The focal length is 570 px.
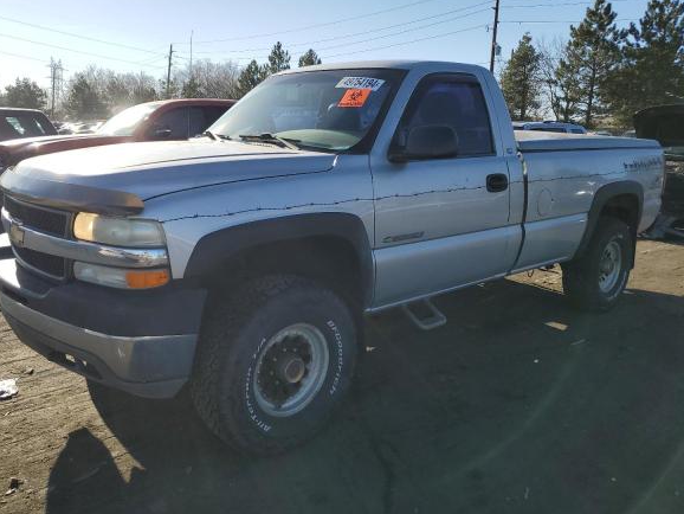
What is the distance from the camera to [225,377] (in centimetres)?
260

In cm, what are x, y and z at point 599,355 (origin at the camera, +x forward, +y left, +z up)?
(434, -193, -74)

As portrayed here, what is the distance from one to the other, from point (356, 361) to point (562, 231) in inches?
90.8

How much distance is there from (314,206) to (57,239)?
46.7 inches

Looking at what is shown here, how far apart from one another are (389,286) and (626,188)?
3.00 m

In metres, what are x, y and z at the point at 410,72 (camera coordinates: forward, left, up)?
(3.52, -0.42, 1.13)

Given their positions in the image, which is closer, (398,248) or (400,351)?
(398,248)

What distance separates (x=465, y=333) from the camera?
4.75 m

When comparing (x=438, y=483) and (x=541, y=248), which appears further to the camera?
(x=541, y=248)

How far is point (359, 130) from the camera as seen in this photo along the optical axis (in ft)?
10.8

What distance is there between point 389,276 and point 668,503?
171 cm

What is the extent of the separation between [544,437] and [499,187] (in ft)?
5.33

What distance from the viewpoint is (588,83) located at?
44025mm

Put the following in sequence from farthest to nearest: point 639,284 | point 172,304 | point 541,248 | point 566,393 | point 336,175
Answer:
point 639,284
point 541,248
point 566,393
point 336,175
point 172,304

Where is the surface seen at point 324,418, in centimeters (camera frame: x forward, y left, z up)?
(308, 9, -87)

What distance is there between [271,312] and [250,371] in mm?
293

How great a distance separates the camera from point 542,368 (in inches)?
160

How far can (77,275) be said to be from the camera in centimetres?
251

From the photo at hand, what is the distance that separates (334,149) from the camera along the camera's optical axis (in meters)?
3.18

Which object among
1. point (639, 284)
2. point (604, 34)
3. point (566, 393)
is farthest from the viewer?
point (604, 34)

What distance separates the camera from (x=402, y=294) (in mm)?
3507

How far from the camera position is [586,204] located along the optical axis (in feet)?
15.7

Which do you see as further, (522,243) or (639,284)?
(639,284)
